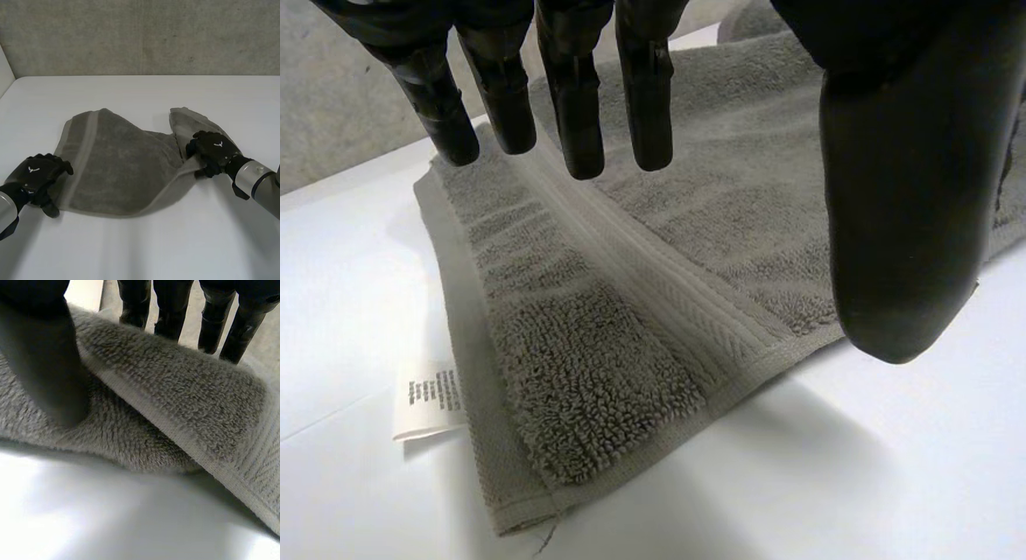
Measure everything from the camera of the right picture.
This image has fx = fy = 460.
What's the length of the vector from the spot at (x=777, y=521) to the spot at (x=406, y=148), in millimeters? approx 659 millimeters
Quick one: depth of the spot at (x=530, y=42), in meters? The camera is 0.669 meters from the spot at (x=530, y=42).
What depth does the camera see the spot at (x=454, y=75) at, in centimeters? Roughly 63.3 centimeters from the viewpoint.
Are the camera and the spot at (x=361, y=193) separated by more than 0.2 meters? Yes.
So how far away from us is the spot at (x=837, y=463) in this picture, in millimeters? It's 164 millimeters away.
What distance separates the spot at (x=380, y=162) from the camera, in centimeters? Its depth is about 59.3 centimeters.
